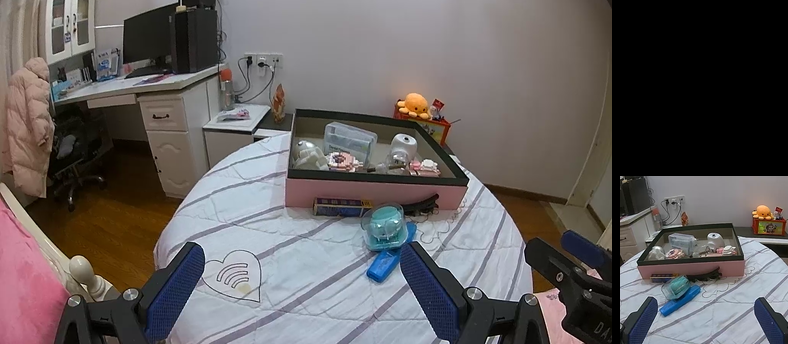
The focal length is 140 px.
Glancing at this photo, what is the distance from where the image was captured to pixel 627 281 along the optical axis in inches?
14.01

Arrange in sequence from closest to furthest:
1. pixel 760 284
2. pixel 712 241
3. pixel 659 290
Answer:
pixel 760 284 → pixel 659 290 → pixel 712 241

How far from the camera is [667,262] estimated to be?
1.075ft

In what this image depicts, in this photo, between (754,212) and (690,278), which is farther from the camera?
(754,212)

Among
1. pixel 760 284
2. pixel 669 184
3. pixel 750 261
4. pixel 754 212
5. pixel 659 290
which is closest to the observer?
pixel 760 284

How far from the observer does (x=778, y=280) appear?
0.965 feet

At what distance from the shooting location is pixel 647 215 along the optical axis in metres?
1.323

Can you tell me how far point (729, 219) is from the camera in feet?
4.716

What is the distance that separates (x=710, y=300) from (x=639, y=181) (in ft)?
4.758

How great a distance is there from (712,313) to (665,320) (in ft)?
0.312

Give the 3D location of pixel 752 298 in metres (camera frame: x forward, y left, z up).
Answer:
(0.268, -0.102, -0.081)

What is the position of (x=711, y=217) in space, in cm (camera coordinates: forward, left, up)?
(145.8, -8.7, 47.7)

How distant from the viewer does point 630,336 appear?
0.202ft

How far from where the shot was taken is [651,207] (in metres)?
1.388

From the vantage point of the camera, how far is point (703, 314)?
0.823 ft

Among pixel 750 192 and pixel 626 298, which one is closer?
pixel 626 298

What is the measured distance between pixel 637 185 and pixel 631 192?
0.359 feet

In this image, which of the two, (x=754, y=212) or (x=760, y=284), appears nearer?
(x=760, y=284)

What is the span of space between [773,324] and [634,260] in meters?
0.488

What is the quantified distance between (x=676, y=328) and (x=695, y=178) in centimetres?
141.9

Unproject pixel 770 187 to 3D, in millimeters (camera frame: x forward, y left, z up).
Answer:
(1142, -693, 764)

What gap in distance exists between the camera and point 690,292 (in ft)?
0.948

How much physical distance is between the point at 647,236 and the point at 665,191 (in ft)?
1.837
